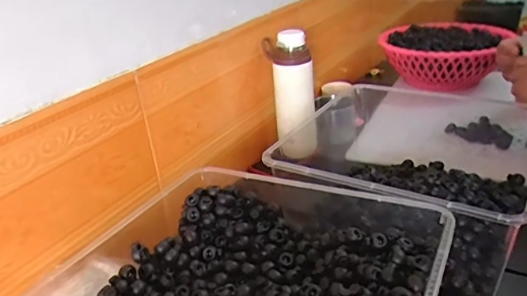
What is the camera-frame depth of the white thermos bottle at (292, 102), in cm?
80.7
